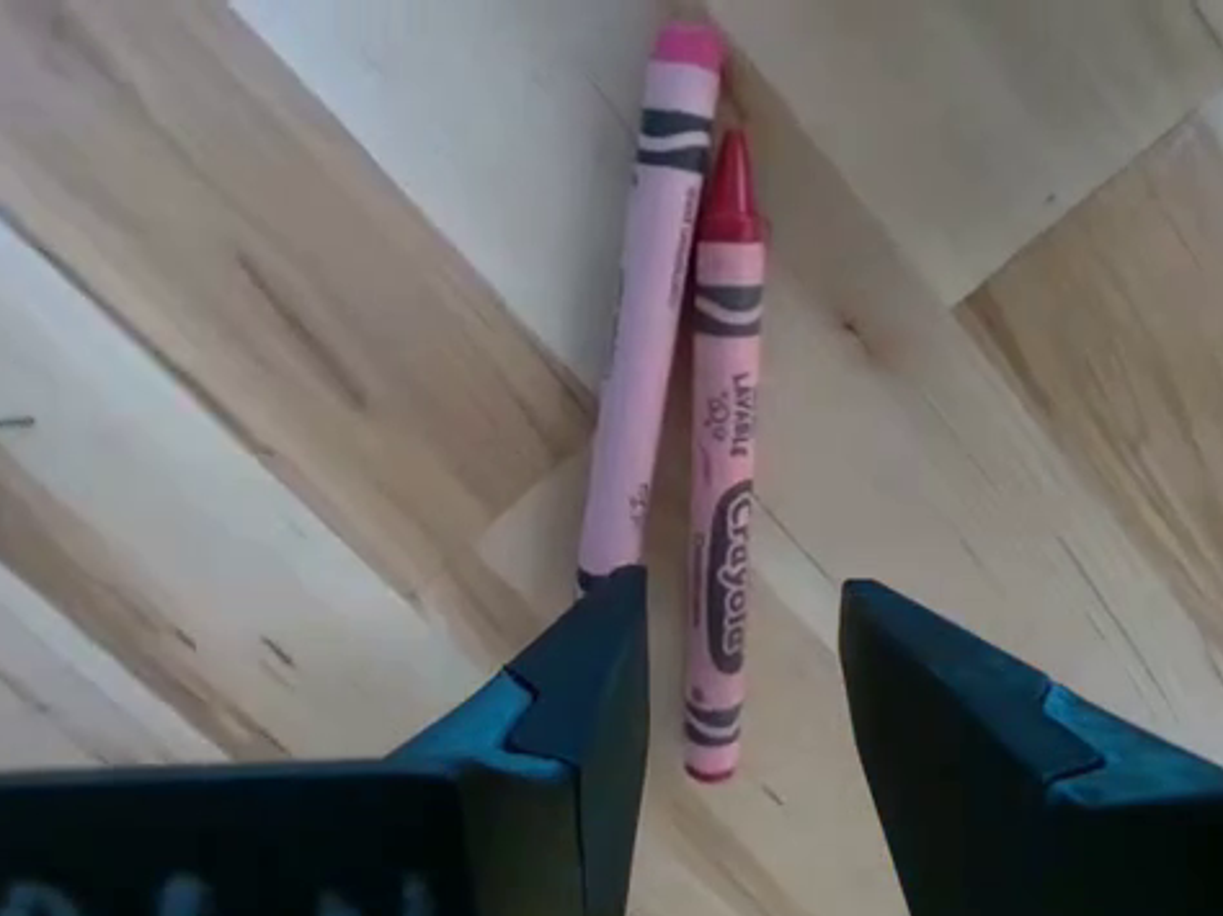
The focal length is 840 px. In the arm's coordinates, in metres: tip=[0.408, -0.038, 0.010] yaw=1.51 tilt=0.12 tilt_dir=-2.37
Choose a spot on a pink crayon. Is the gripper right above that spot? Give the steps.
Pink crayon: at (731, 254)
Spot straight below the gripper: (768, 563)
Error right in the picture ≈ -0.006 m
Error up in the picture ≈ 0.045 m
Picture right, in the arm's axes = (cos(yaw), sin(yaw)) = (cos(1.51), sin(1.51)) = (0.061, 0.998)
Picture up, in the arm's axes = (-sin(yaw), cos(yaw)) = (-0.998, 0.061)
Move = error right × picture right + error up × picture up = -0.006 × (0.061, 0.998) + 0.045 × (-0.998, 0.061) = (-0.045, -0.003) m
Goal = tip + move = (0.408, -0.038) + (-0.045, -0.003) = (0.363, -0.041) m
Length of the move = √((-0.045)² + (-0.003)²) = 0.045 m
Lined up (within 0.02 m)? 0.045 ≥ 0.02, so no
